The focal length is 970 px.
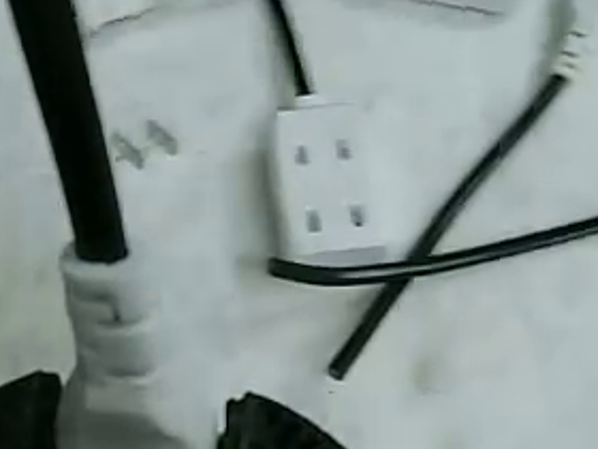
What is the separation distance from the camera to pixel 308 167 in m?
0.286

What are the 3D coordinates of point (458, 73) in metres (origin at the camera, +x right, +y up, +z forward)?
(0.049, 0.047, 0.318)

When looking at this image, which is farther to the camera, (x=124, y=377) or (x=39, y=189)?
(x=39, y=189)

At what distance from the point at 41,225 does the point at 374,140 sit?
0.111m

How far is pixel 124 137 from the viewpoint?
0.315 metres

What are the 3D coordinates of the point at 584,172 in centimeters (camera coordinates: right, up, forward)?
(8.1, 1.5, 29.7)

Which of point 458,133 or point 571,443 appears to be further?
point 458,133

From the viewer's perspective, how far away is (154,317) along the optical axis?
11.6 centimetres

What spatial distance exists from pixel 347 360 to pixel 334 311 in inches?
0.93

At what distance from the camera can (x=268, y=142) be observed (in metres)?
0.315

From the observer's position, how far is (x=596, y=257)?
285 millimetres

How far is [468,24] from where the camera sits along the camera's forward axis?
1.072ft

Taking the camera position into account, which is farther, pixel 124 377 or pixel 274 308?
pixel 274 308

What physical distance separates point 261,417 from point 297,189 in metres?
0.157

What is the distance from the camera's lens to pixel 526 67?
316 millimetres

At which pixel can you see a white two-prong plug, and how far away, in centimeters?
[127,417], 12.1 centimeters

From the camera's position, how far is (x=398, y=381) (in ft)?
0.893

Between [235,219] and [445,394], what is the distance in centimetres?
8.3
